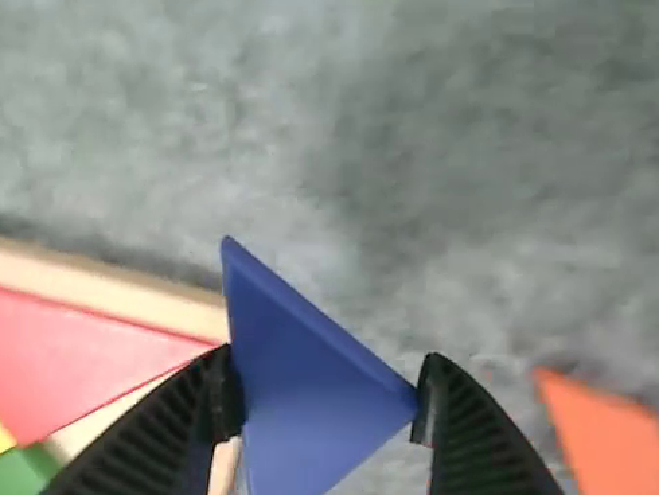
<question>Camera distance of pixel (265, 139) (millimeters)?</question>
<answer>152 mm</answer>
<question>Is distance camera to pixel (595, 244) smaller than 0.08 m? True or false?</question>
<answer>false</answer>
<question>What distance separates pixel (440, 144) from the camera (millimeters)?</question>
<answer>151 mm</answer>
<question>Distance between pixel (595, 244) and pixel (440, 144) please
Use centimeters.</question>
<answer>5 cm</answer>
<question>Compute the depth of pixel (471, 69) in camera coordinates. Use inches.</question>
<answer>6 in</answer>
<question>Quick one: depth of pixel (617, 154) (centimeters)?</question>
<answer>15 cm</answer>
